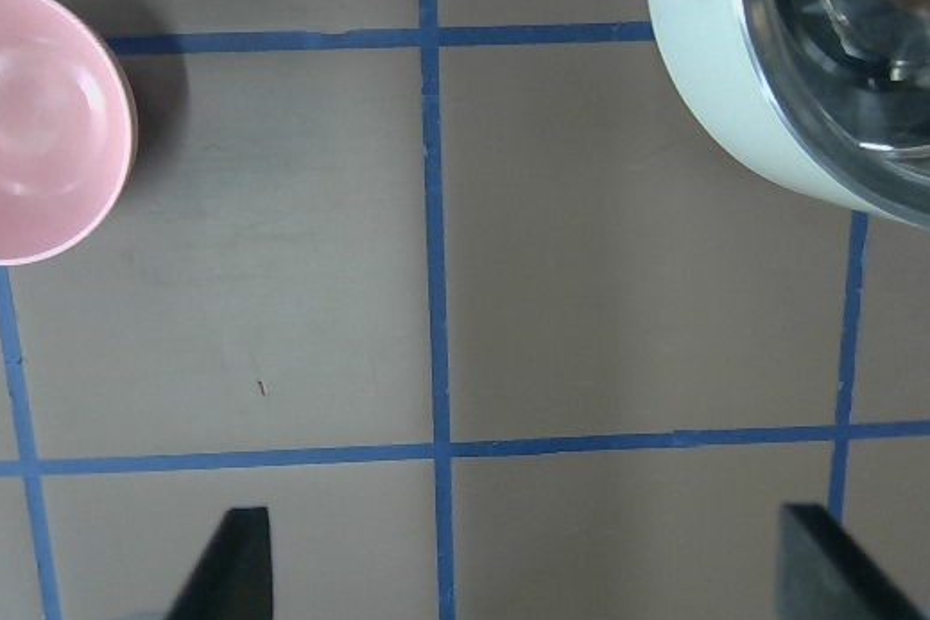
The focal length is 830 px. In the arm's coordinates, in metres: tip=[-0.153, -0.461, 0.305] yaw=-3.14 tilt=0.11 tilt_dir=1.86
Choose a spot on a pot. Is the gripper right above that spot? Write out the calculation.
Pot: at (791, 97)
Spot straight below the gripper: (460, 217)
Offset right in the picture ≈ 0.125 m
Offset up in the picture ≈ 0.071 m
Picture right, in the arm's axes = (cos(yaw), sin(yaw)) = (cos(-3.14), sin(-3.14)) = (-1.000, -0.002)
Picture up, in the arm's axes = (-sin(yaw), cos(yaw)) = (0.002, -1.000)
Move = offset right * picture right + offset up * picture up = 0.125 * (-1.000, -0.002) + 0.071 * (0.002, -1.000) = (-0.125, -0.071) m
New position = tip + move = (-0.153, -0.461) + (-0.125, -0.071) = (-0.278, -0.532) m
Distance to move = sqrt((-0.125)^2 + (-0.071)^2) = 0.144 m
Lined up (within 0.02 m)? 0.144 >= 0.02, so no
